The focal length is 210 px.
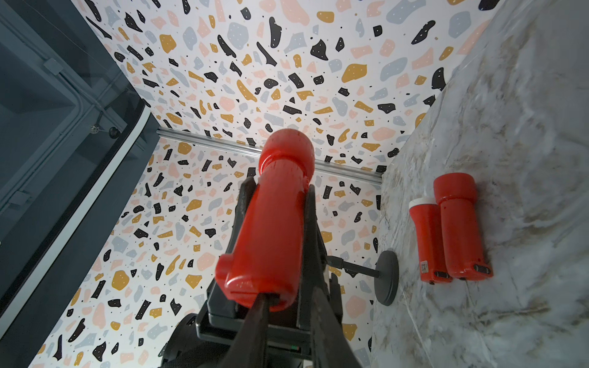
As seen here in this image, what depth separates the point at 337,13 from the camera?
399 millimetres

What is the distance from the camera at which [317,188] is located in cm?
78.9

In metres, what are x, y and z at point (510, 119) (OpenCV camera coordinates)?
(0.259, -0.069, 0.242)

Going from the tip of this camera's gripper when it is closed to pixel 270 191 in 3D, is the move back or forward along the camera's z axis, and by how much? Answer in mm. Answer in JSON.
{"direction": "forward", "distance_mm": 27}

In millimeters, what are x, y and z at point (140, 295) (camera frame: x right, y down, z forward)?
(-491, 346, 678)

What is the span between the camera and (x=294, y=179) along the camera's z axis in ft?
0.435

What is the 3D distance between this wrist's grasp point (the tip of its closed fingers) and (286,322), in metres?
0.045

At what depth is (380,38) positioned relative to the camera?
414 mm

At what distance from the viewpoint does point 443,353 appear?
272mm

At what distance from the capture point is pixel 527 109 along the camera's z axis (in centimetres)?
22.3

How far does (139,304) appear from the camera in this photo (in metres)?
0.666

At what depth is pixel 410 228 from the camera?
1.424 ft

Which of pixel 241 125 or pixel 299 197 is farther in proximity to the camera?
pixel 241 125

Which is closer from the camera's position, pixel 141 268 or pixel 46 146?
pixel 141 268

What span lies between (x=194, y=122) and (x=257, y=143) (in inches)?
10.30

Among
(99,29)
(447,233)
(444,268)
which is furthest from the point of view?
(99,29)

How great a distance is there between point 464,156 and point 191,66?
0.683m

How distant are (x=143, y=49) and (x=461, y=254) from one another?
845 mm

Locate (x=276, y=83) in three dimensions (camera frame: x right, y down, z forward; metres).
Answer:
(-0.038, -0.255, 0.570)

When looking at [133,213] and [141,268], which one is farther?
[133,213]

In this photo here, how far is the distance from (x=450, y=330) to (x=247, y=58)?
2.073 feet

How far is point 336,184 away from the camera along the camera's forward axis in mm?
792

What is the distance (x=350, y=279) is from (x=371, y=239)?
14.4cm

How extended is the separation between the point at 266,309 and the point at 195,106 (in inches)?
31.40

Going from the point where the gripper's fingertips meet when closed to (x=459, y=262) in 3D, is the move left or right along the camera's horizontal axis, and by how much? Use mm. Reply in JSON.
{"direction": "right", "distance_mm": 193}

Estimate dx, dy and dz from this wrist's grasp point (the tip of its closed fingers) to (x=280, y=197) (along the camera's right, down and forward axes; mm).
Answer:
(-6, -42, 23)

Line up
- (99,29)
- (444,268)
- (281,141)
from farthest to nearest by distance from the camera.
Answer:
(99,29)
(444,268)
(281,141)
